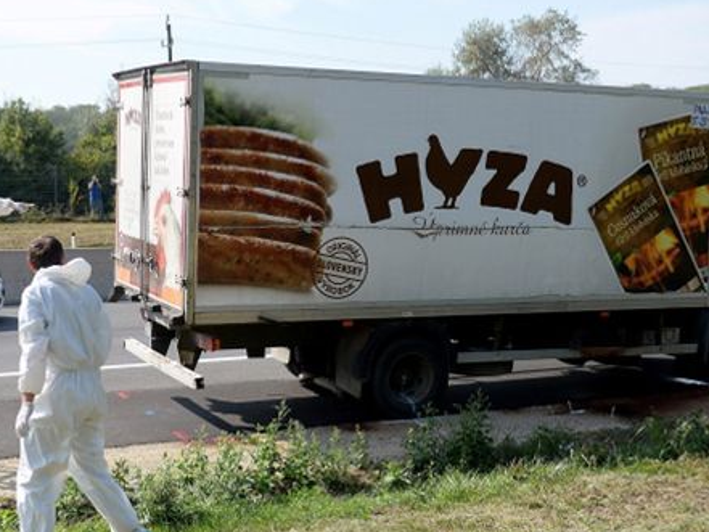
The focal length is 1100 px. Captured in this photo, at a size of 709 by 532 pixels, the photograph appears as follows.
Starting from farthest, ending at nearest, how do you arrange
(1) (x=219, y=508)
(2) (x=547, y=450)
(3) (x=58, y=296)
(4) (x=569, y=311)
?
(4) (x=569, y=311), (2) (x=547, y=450), (1) (x=219, y=508), (3) (x=58, y=296)

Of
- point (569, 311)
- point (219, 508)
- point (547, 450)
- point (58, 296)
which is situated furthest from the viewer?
point (569, 311)

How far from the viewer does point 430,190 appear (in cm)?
1078

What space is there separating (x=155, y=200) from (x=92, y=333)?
4.53 metres

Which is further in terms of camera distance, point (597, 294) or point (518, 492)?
point (597, 294)

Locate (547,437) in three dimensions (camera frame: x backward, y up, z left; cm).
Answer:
(-893, -140, -157)

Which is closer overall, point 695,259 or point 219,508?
point 219,508

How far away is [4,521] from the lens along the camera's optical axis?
7149 mm

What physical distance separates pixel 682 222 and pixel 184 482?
7.05 metres

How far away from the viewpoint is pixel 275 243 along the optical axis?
32.9 ft

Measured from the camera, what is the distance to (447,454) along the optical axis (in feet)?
27.5

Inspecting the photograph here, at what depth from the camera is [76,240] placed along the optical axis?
96.5ft

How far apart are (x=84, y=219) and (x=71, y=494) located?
29914 millimetres

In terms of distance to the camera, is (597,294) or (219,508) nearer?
(219,508)

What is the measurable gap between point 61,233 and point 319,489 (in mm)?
25196

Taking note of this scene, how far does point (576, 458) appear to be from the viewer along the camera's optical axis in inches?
333

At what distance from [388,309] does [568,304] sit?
2127 millimetres

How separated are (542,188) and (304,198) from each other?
2667mm

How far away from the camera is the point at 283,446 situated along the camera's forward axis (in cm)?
946

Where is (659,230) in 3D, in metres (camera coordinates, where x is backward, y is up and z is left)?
(-12.11, 0.39, -3.35)

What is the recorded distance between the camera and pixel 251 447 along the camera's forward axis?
349 inches

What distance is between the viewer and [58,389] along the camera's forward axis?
596 cm

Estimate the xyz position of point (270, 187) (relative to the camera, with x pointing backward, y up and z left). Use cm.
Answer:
(-1000, 72, 76)
